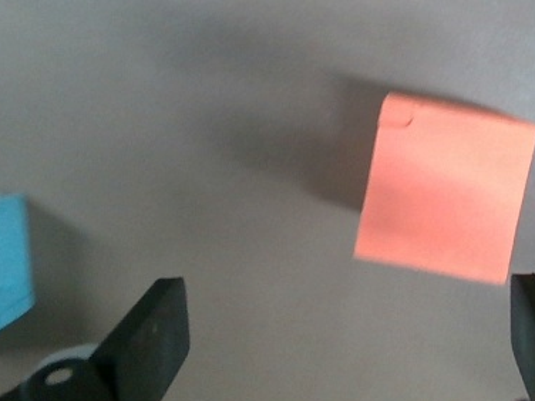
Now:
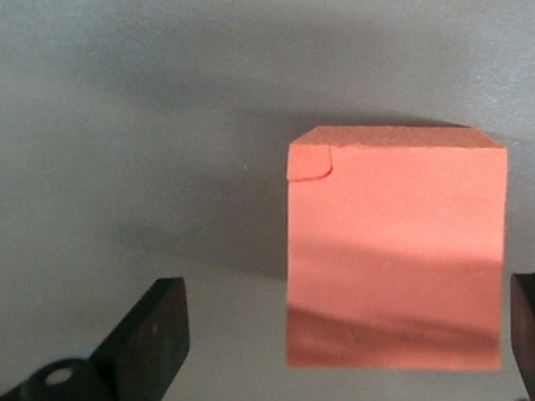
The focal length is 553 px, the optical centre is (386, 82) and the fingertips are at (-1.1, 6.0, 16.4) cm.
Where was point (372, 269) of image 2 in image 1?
[427, 198]
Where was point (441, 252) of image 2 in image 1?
[478, 196]
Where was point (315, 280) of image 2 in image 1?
[385, 199]
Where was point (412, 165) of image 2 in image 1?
[468, 128]
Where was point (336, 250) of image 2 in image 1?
[404, 180]
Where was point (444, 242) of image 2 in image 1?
[481, 189]
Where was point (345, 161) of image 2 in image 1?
[421, 116]
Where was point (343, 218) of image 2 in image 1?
[413, 158]
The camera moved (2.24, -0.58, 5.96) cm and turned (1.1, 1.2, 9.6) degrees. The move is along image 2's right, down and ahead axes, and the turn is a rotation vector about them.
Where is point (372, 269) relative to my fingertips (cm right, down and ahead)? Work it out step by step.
In image 1: (427, 198)
Lens distortion: small
With the camera's turn undone = (427, 198) rotated by (-1.1, -1.2, -9.6) degrees = (435, 201)
Disparity in y = 201 − 269 = -68 px
Pixels from centre = 201 − 82 = 119 px
Depth = (focal length × move down − pixels from centre × move ahead) / disparity = (553 × (-0.58) − 119 × 5.96) / (-68) = (-320.74 − 709.24) / (-68) = -1029.98 / (-68) = 15.1 cm
Right of the camera = (x − centre x) × depth / focal length = (372 − 386) × 15.1 / 553 = -0.4 cm
Down from the camera = (y − centre y) × depth / focal length = (269 − 82) × 15.1 / 553 = 5.1 cm
From the fingertips = (right, down, depth) − fingertips = (-0.4, 5.1, 15.1) − (-1.1, 6.0, 16.4) = (0.7, -0.9, -1.3) cm
Is that point where the fingertips would close? yes
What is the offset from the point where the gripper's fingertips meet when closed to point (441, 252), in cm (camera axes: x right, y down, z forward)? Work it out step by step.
In image 1: (478, 196)
Lens distortion: small
With the camera's turn undone = (478, 196) rotated by (-1.1, -1.2, -9.6) degrees = (485, 191)
Disparity in y = 191 − 252 = -61 px
Pixels from centre = 191 − 82 = 109 px
Depth = (focal length × move down − pixels from centre × move ahead) / disparity = (553 × (-0.58) − 109 × 5.96) / (-61) = (-320.74 − 649.64) / (-61) = -970.38 / (-61) = 15.9 cm
Right of the camera = (x − centre x) × depth / focal length = (441 − 386) × 15.9 / 553 = 1.6 cm
Down from the camera = (y − centre y) × depth / focal length = (252 − 82) × 15.9 / 553 = 4.9 cm
From the fingertips = (right, down, depth) − fingertips = (1.6, 4.9, 15.9) − (-1.1, 6.0, 16.4) = (2.7, -1.1, -0.5) cm
Is that point where the fingertips would close? maybe
